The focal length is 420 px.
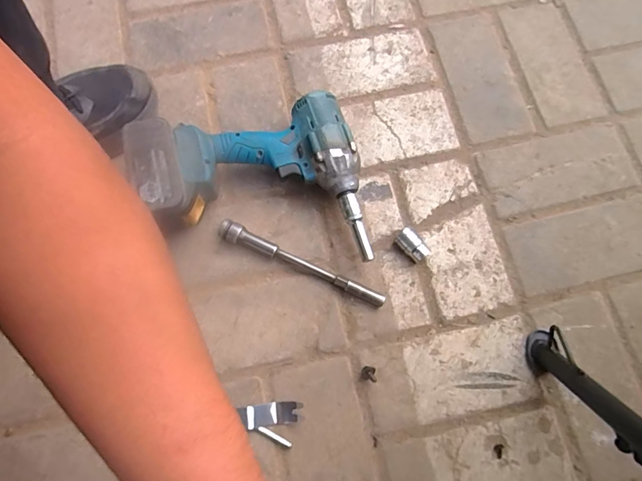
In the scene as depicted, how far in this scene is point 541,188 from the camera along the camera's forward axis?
1.662 feet

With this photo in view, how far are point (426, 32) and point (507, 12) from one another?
0.400ft

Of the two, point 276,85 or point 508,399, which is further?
point 276,85

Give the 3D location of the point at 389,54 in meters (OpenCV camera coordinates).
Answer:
(0.090, -0.247, 0.551)

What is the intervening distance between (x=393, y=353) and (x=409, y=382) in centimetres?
3.3

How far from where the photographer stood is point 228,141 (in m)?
0.467

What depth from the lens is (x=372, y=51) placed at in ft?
1.809

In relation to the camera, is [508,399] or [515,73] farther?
[515,73]

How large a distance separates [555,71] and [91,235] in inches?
23.53

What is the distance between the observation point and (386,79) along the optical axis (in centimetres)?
54.2

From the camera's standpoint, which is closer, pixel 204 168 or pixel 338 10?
pixel 204 168

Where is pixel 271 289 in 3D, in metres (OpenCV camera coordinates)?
(-0.057, 0.056, 0.472)

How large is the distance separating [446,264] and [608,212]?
0.692 ft

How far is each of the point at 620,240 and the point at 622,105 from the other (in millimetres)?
187

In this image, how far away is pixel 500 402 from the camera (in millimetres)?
443

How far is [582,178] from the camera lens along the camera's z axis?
0.511 metres

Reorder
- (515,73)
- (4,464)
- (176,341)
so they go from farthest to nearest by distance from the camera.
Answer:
(515,73) → (4,464) → (176,341)

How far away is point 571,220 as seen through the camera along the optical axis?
1.634ft

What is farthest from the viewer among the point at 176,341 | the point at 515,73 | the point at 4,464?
the point at 515,73

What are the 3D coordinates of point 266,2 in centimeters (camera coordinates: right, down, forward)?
(-7.5, -32.8, 57.3)

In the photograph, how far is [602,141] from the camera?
525 mm

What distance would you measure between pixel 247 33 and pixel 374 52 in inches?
6.84

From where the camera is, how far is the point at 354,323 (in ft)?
1.533
